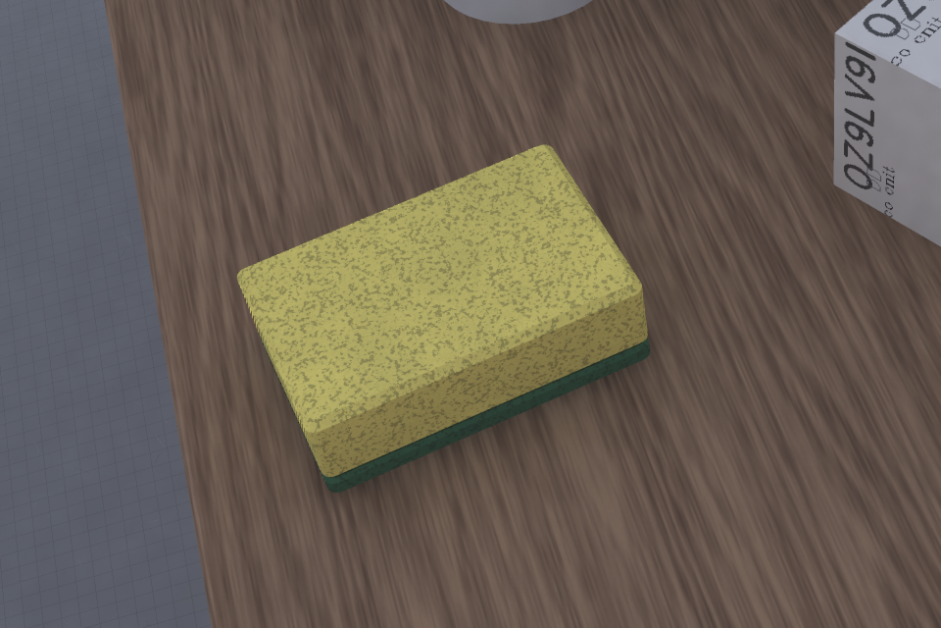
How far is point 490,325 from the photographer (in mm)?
428

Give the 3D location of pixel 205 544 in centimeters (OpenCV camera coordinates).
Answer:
(-6.4, 5.5, 43.7)

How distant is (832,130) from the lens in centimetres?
48.9

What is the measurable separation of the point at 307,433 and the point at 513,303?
58 mm

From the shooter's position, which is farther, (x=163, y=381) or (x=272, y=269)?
(x=163, y=381)

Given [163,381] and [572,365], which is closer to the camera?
[572,365]

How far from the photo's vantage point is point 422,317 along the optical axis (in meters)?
0.433

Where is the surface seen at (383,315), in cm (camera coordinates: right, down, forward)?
(-2.1, 0.0, 43.5)

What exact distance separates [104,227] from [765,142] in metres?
0.996

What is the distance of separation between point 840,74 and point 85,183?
1.084m

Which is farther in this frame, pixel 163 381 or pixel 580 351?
pixel 163 381

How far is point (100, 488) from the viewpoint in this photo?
1260 millimetres

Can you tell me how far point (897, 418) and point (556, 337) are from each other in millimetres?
83

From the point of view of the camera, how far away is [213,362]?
0.471 meters

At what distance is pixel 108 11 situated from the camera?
0.568 metres

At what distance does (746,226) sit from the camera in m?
0.473

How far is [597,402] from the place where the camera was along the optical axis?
1.460 ft

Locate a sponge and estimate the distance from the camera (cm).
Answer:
[445, 315], 43.2 cm
